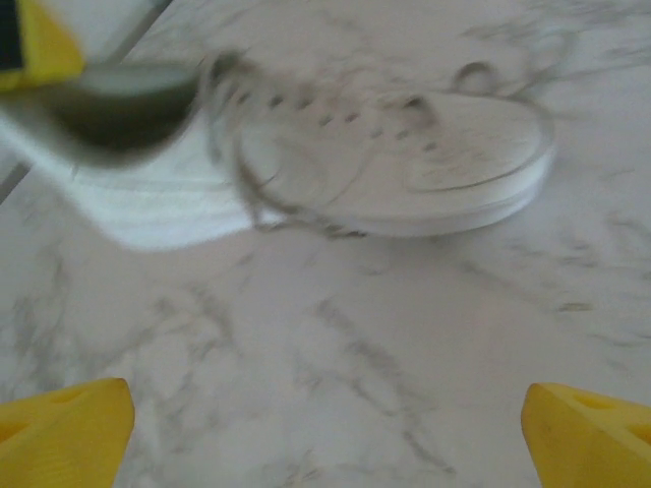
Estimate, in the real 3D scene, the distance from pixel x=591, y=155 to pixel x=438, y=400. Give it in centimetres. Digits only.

17.8

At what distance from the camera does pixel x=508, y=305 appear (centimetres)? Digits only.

22.4

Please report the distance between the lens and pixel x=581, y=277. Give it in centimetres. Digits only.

21.6

